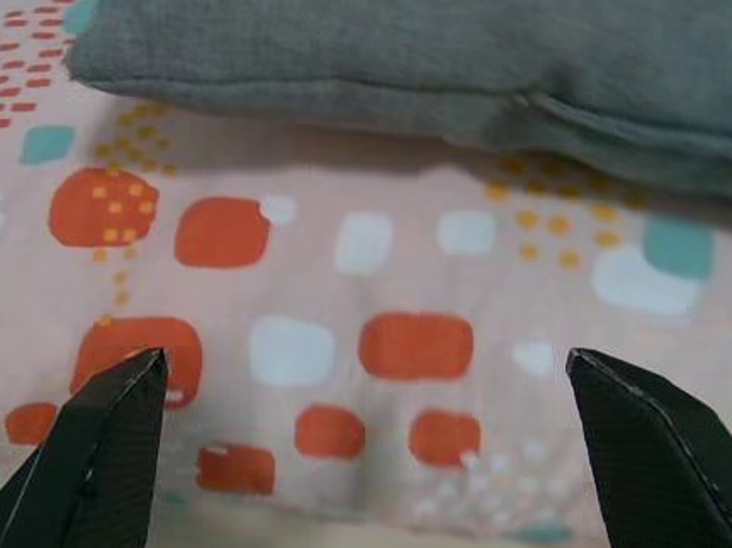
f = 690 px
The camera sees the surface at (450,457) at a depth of 220 mm.
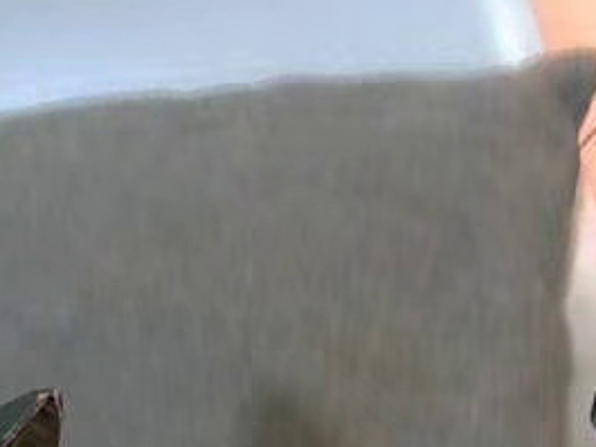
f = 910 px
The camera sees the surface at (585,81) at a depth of 258 mm.
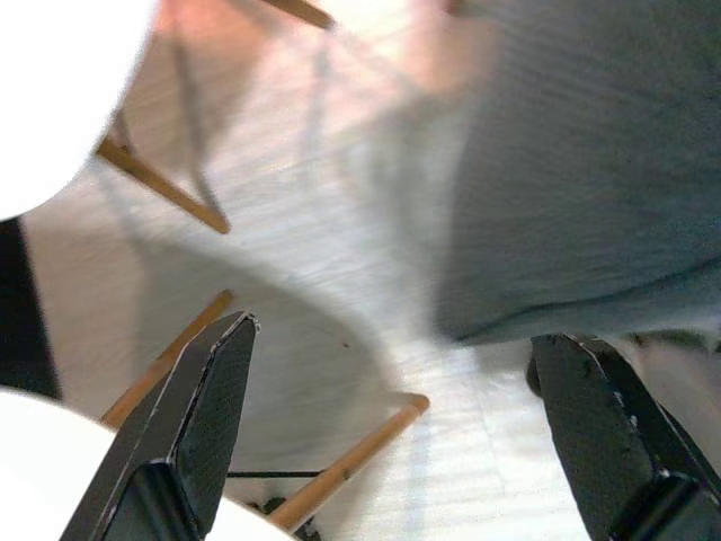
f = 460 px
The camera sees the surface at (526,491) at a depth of 632 mm.
